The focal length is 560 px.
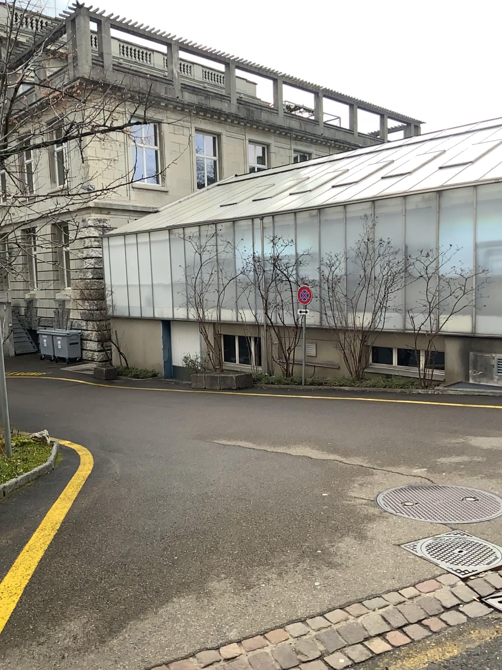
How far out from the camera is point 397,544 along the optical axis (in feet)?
11.4

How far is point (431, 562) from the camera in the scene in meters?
3.19

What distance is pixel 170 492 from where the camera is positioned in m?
4.70

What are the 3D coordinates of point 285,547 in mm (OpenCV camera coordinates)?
(221, 1378, 3498)

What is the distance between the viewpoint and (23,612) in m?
2.81

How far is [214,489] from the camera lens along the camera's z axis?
475 cm

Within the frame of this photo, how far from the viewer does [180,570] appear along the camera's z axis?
3.20 meters

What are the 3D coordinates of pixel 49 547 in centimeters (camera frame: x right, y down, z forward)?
(-130, 142, 361)

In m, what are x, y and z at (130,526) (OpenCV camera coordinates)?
(-0.84, 1.40, 3.93)

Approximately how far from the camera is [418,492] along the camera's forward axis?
4.46 metres

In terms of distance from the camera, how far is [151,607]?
9.22 feet

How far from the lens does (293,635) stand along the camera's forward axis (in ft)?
8.36

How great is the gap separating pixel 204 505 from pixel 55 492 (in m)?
1.36

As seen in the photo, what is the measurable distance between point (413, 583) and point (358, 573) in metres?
0.30
